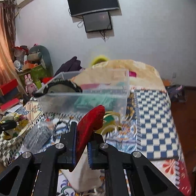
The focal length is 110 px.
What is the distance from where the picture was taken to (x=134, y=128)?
22.7 cm

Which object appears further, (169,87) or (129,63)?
(169,87)

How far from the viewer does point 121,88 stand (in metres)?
0.373

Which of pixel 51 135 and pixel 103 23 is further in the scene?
pixel 103 23

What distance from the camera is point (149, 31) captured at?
1.219 meters

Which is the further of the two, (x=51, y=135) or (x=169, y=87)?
(x=169, y=87)

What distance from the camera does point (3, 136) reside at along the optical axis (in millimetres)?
168

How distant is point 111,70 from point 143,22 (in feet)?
4.747

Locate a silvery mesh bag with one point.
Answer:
(38, 135)

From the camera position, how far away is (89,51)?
157.3 cm

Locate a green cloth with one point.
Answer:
[96, 99]

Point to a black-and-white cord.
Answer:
[60, 125]

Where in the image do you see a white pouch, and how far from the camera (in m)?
[84, 175], 0.121 m

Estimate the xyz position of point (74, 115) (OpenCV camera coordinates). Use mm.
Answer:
(-65, 50, 288)

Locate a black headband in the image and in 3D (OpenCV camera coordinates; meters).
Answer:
(62, 84), at (-0.098, -0.038, 0.283)

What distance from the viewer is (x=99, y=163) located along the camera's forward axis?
63 mm

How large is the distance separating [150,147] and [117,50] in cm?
155.3

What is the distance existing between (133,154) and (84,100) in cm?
18.4

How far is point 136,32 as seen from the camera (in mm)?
1278

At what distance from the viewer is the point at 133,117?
10.00 inches

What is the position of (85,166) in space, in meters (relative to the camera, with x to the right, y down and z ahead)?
(-0.014, 0.101, 0.133)

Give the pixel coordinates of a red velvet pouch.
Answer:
(91, 121)

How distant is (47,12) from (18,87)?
1.459 m
